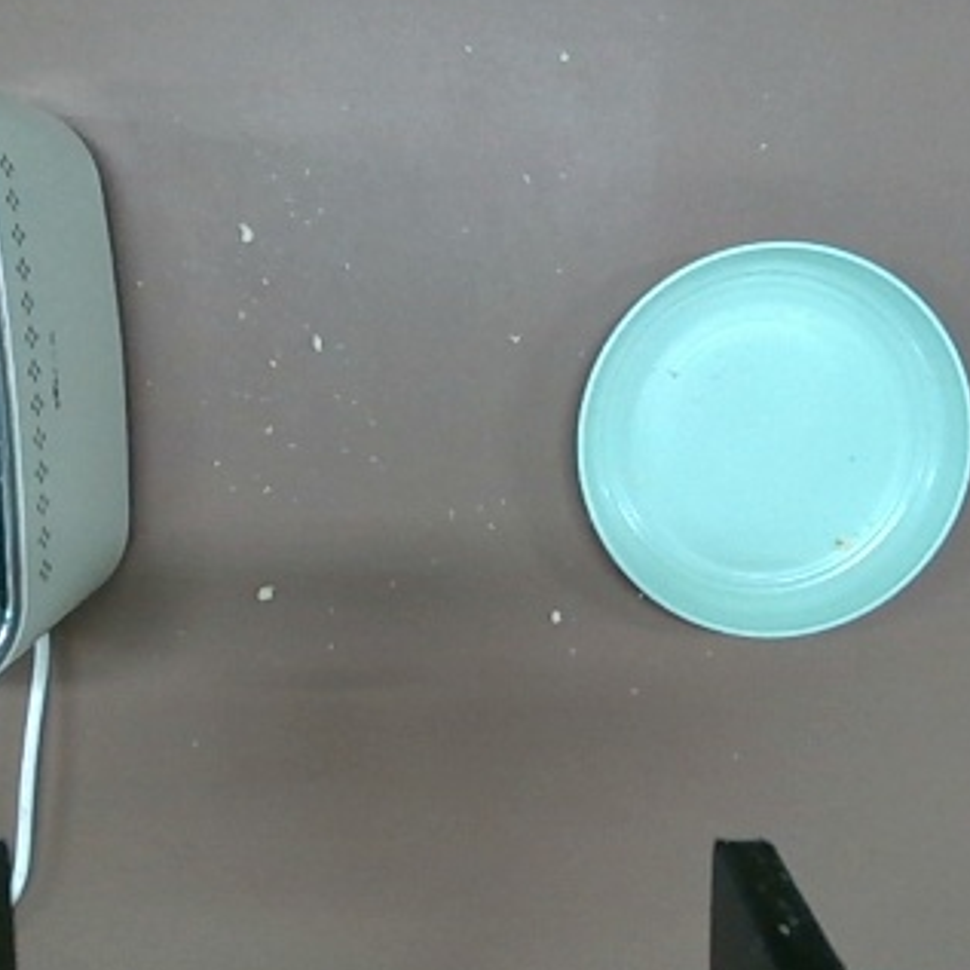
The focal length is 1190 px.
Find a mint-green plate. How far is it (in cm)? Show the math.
Pixel: (775, 405)
Edges: (777, 243), (777, 634)
Size in the image = 634 − 243 = 391 px
True size ≈ 19.7 cm
Distance = focal length × true size / size in the image = 1190 × 19.7 / 391 = 60.0 cm
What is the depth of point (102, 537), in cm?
54.8
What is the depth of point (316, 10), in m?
0.585
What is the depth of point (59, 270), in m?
0.497
